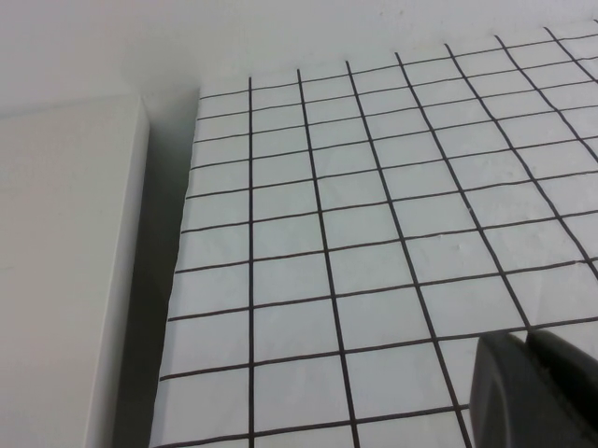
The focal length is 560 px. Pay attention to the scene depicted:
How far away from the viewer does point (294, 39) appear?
55.5cm

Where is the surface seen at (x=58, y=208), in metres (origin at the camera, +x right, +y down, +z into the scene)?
(-0.186, -0.018, 0.445)

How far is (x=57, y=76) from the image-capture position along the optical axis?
22.22 inches

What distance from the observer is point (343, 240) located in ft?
1.21

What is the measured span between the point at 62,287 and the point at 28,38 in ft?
0.95

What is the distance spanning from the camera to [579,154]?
40.1 cm

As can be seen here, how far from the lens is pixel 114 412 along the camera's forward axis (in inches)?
12.52

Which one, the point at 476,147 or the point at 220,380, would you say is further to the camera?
the point at 476,147

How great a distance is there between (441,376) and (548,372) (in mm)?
198

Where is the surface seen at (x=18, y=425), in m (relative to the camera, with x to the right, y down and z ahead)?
(-0.144, 0.101, 0.296)

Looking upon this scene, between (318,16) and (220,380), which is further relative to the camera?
(318,16)

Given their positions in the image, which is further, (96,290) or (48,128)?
(48,128)

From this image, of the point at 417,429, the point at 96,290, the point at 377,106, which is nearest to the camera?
the point at 417,429

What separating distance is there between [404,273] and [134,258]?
0.20 m

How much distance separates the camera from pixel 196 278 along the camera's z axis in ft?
1.18

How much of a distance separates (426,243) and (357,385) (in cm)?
11.3

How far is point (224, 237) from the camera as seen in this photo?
0.39 metres

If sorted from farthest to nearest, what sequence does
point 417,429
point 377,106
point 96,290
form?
point 377,106 > point 96,290 > point 417,429

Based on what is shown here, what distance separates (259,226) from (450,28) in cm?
31.2

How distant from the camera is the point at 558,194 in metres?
0.37

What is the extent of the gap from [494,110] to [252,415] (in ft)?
1.04

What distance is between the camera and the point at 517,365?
0.10 m

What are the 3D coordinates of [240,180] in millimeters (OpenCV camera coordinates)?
(-43, -40, 437)
